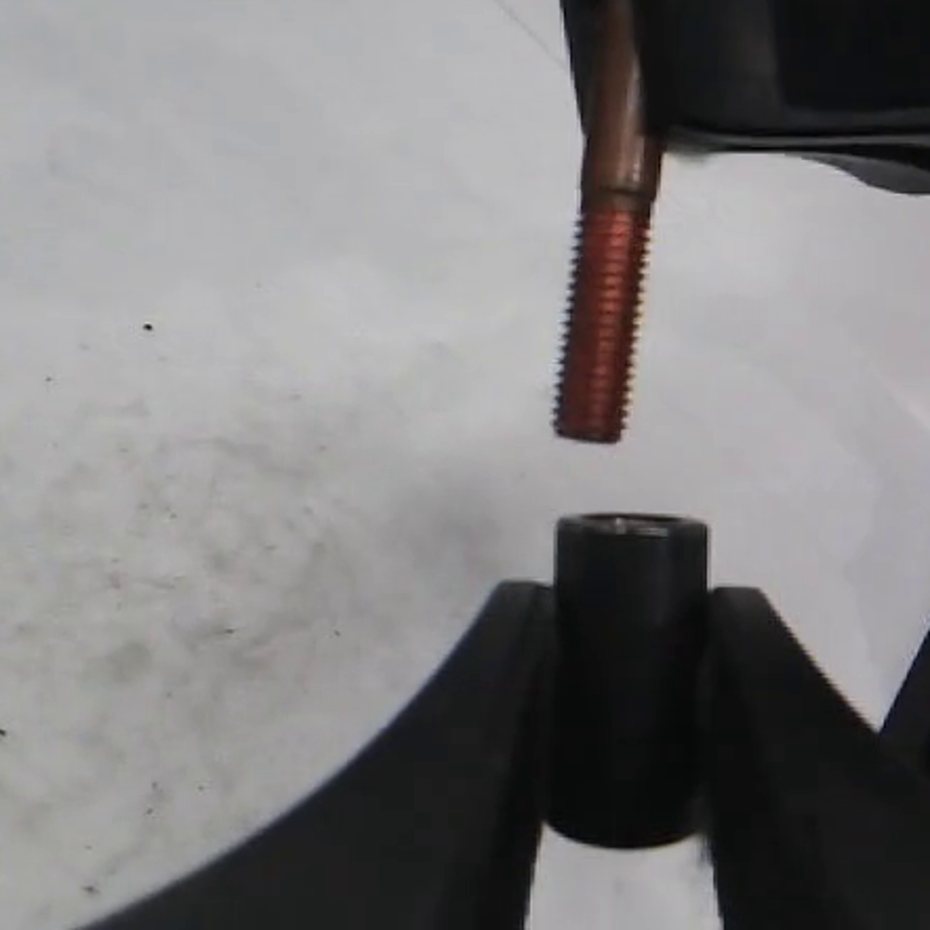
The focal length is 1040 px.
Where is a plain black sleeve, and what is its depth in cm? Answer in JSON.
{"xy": [628, 657], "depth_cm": 10.8}
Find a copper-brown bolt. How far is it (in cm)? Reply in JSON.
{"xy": [628, 110], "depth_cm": 11.9}
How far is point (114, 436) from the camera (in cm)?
40.4
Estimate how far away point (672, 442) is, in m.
0.60
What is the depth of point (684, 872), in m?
0.42
